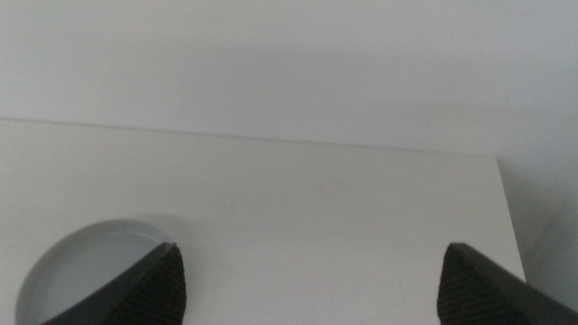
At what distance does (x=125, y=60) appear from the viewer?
0.610m

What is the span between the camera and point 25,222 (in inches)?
22.62

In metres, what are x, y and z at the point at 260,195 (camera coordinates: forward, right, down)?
(0.617, -0.042, 0.048)

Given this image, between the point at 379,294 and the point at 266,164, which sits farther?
the point at 266,164

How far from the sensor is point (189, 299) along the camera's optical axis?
1.685ft

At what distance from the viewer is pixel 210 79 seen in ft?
2.029

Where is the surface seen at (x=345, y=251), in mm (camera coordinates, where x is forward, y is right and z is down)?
(557, 75, 118)

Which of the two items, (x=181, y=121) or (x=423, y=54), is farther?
(x=181, y=121)

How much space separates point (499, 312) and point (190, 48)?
1.818 ft

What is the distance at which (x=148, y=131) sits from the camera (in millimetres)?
696

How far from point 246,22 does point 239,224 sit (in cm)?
26.8

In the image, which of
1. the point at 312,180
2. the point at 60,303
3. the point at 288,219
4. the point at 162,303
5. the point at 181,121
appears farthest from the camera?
the point at 181,121

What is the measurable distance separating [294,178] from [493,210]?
28.5cm

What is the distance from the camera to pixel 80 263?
537 mm

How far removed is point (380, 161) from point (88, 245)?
0.432 metres

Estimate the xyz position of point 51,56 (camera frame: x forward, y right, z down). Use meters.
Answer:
(0.621, -0.347, -0.155)

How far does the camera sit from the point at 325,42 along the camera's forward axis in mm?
546

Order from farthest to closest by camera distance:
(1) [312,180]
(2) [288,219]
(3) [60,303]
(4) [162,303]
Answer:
(1) [312,180]
(2) [288,219]
(3) [60,303]
(4) [162,303]

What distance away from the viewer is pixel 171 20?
547 millimetres

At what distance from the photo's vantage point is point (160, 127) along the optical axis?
0.712m

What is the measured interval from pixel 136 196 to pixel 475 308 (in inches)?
22.71

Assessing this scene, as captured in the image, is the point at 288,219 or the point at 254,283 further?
the point at 288,219

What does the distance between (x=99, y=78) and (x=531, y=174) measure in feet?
2.276
